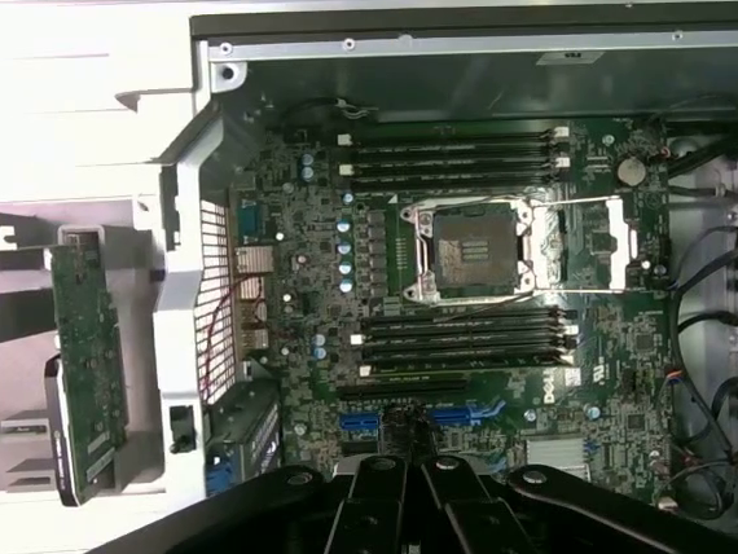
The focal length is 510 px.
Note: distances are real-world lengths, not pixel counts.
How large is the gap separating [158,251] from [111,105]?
111 millimetres

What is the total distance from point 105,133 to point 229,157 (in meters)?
0.168

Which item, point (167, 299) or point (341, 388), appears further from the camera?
point (341, 388)

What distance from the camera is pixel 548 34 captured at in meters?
0.205

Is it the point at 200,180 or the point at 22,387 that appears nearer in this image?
the point at 200,180

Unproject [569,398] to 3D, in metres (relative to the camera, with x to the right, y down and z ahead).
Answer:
(0.144, 0.087, 0.363)

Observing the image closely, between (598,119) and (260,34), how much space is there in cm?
25.4

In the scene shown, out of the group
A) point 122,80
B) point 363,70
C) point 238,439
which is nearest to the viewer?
point 122,80

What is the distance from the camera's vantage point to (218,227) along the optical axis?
0.985 ft

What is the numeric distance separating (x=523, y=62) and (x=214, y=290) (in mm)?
201

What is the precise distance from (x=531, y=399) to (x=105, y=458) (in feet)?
0.950

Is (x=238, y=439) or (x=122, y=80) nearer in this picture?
(x=122, y=80)

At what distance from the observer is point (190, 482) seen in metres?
0.212

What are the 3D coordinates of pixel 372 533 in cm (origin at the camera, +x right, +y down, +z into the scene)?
(0.1, 4.0, 8.0)

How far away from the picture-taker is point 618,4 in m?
0.204

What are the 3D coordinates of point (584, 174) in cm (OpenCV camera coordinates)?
(15.3, -7.3, 35.5)

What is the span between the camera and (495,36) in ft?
0.672

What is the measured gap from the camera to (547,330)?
0.355 meters

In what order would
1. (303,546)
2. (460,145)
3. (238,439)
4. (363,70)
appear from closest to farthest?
1. (303,546)
2. (363,70)
3. (238,439)
4. (460,145)

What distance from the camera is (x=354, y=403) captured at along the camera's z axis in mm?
362

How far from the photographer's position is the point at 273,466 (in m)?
0.335

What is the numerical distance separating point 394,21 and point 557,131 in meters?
0.177

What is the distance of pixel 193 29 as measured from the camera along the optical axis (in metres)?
0.203
